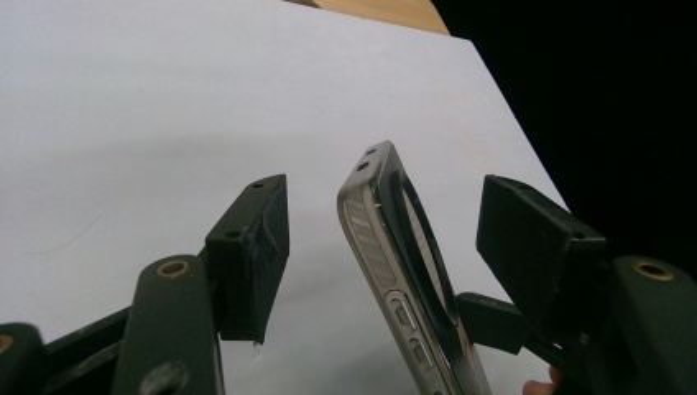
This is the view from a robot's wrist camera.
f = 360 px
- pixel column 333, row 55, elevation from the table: 0.0 cm
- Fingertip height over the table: 10.2 cm
